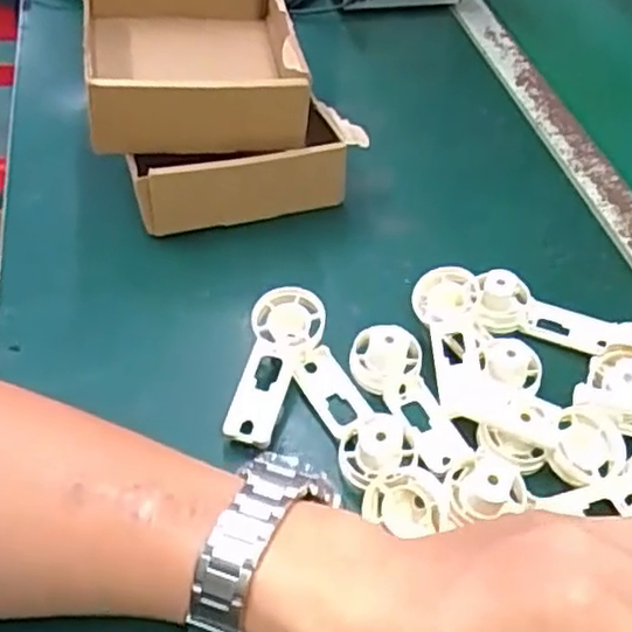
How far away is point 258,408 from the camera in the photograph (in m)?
0.404

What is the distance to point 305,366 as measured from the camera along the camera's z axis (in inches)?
17.00

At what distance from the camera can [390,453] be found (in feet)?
1.251

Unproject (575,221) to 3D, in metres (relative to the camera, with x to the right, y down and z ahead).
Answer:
(0.187, -0.068, 0.533)

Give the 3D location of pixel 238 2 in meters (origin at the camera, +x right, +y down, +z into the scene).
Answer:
(-0.058, -0.235, 0.567)

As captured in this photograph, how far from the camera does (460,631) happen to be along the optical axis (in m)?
0.259

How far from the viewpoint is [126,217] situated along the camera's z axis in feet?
1.703

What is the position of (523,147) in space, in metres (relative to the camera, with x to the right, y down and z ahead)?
(0.163, -0.132, 0.580)

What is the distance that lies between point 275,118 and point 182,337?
148mm

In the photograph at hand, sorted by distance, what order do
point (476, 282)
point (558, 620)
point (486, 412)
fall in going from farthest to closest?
1. point (476, 282)
2. point (486, 412)
3. point (558, 620)

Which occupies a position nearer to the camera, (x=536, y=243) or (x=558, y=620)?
(x=558, y=620)

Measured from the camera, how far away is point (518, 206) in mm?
533

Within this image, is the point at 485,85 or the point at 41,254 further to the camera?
the point at 485,85

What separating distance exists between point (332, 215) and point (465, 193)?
3.85 inches

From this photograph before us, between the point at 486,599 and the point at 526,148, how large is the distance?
0.405 metres

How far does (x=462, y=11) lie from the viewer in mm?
742

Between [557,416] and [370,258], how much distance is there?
6.72 inches

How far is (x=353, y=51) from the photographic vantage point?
2.232ft

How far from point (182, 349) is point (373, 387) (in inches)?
4.51

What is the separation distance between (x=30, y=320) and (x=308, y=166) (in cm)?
19.0

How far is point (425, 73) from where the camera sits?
2.127 ft

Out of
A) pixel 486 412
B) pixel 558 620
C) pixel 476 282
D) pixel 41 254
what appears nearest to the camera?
pixel 558 620
